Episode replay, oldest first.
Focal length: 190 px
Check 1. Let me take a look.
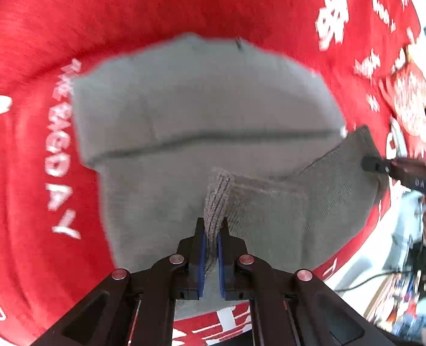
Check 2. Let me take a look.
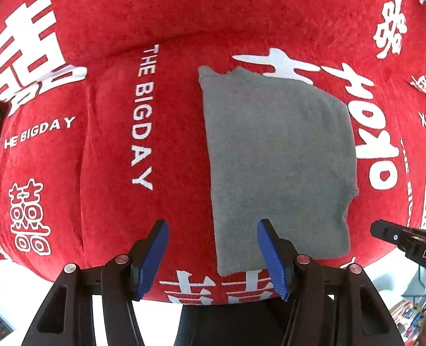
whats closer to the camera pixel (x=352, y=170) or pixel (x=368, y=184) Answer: Pixel (x=352, y=170)
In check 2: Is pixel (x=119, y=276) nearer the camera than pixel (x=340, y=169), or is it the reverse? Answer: Pixel (x=119, y=276)
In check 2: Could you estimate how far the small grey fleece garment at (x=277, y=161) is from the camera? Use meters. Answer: 0.211 metres
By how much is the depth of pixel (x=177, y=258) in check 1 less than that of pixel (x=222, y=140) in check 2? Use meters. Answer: 0.133 metres
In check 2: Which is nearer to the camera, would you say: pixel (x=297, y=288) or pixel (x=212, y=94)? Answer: Pixel (x=297, y=288)
